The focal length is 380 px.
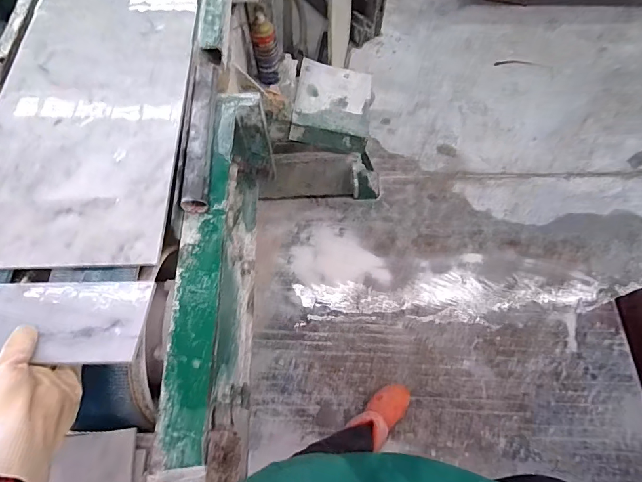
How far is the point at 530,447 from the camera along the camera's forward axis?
1.049 metres

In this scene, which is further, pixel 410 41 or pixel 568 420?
pixel 410 41

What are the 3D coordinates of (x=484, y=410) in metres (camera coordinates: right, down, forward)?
(0.464, 0.481, 1.093)

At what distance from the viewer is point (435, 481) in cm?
51.4

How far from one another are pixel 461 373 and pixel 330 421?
0.413m

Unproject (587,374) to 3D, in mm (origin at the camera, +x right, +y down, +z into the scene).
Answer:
(778, 390, 1133)

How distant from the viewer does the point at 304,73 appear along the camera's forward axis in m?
1.146

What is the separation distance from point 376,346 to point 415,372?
13.3cm

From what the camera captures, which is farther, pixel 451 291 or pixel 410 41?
pixel 410 41

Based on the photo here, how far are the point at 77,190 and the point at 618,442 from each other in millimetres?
1419

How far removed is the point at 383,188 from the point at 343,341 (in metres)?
0.576

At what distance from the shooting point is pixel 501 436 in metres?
1.065

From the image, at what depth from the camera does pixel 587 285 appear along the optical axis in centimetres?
126.9

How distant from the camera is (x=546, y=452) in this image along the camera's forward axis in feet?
3.435

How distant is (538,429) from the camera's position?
1.069m

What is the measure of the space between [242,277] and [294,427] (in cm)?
62.4

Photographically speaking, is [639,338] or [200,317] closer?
[200,317]

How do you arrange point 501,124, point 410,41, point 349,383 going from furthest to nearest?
1. point 410,41
2. point 501,124
3. point 349,383

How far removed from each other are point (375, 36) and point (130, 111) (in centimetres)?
146.0

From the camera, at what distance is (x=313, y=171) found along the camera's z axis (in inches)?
47.73

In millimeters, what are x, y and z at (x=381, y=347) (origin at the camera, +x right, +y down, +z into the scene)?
(186, 326, 1170)

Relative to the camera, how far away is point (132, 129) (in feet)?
1.891

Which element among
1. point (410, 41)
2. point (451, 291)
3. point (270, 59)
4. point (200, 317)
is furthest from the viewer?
point (410, 41)
